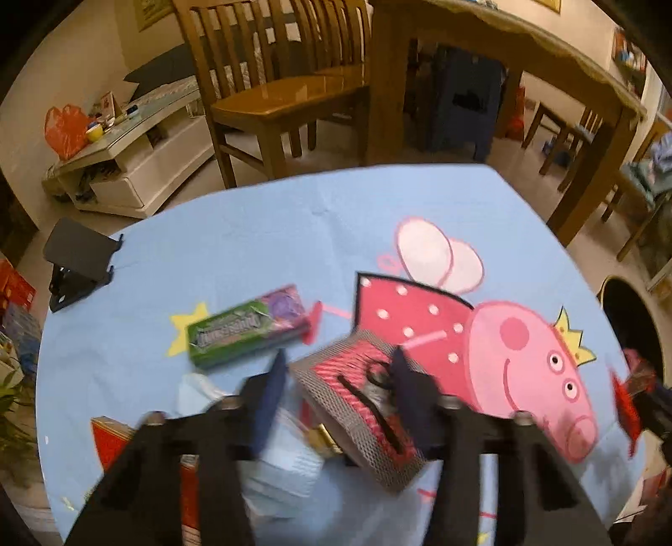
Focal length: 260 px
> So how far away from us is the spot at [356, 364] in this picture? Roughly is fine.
About 0.11 meters
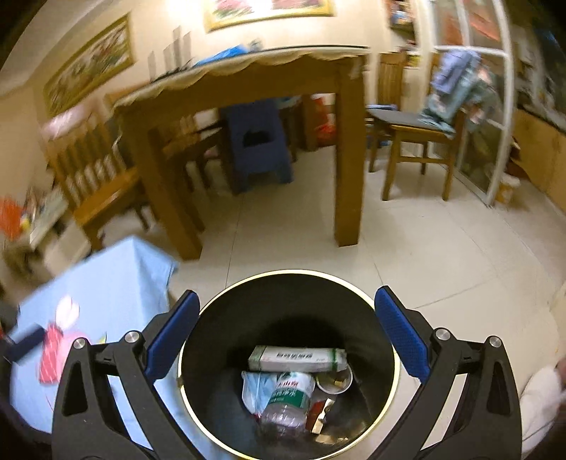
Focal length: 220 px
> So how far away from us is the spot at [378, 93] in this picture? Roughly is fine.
About 1.50 meters
